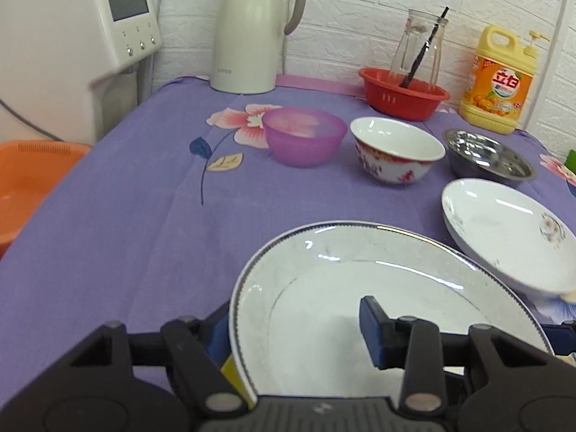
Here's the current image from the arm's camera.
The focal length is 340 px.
Operator: If the cream thermos jug started tipping sideways toward the yellow detergent bottle at (503, 70), which side of the cream thermos jug, left or right as the camera sees it, would need a brace?
Robot: right
Operator: To tow the yellow detergent bottle at (503, 70) closer to the centre of the photo, which side of it should the rope be tied to, left or right?
Robot: left
